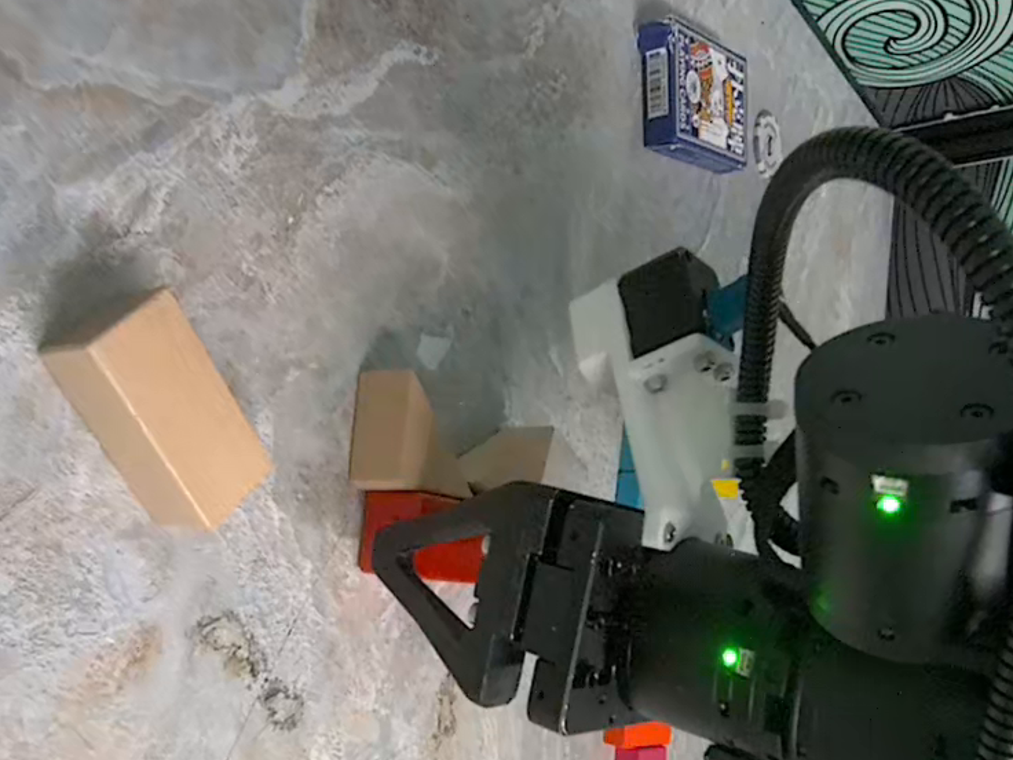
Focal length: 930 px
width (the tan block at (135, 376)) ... 4cm
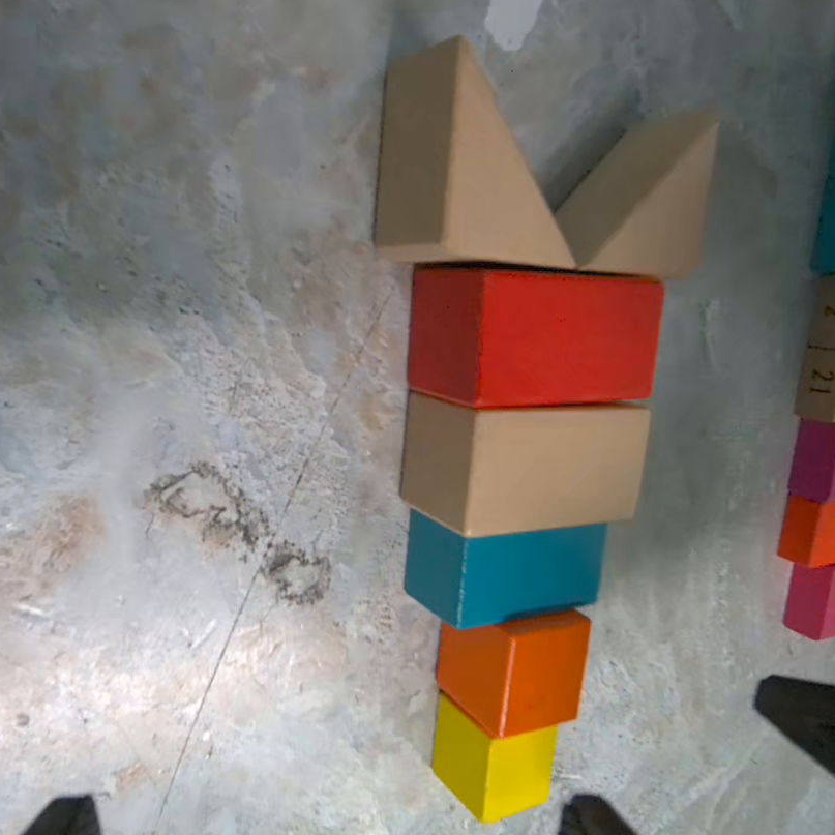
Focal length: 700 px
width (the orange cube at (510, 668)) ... 4cm
